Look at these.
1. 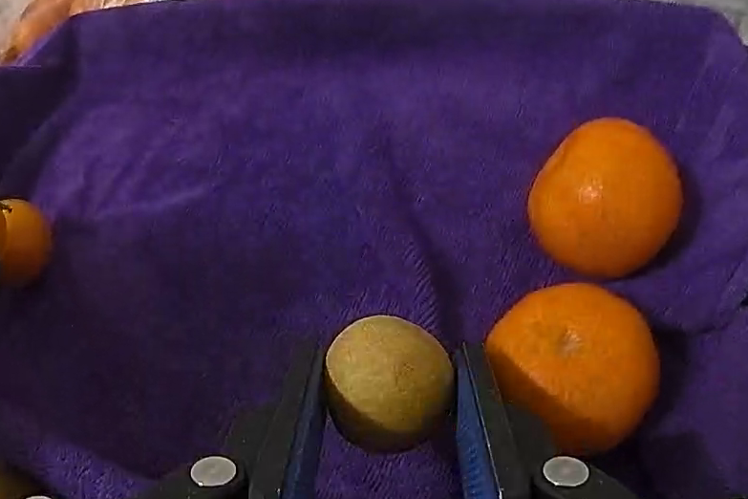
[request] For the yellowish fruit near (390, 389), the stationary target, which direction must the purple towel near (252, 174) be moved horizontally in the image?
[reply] right
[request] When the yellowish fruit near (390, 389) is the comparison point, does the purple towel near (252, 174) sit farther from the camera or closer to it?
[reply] farther
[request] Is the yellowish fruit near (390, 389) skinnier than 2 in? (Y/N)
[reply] Y
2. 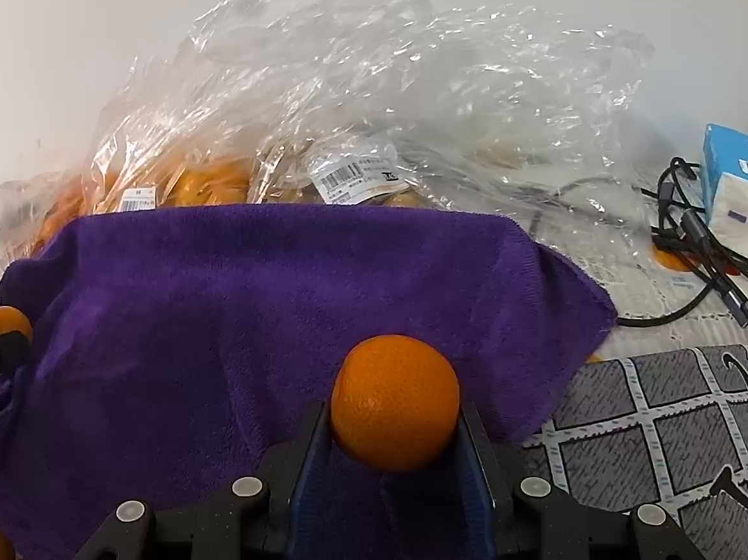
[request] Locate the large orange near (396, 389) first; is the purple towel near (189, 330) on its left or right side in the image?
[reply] left
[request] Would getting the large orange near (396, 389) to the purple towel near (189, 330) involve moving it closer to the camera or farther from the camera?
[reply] farther
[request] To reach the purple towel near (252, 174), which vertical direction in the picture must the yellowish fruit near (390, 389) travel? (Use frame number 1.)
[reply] up
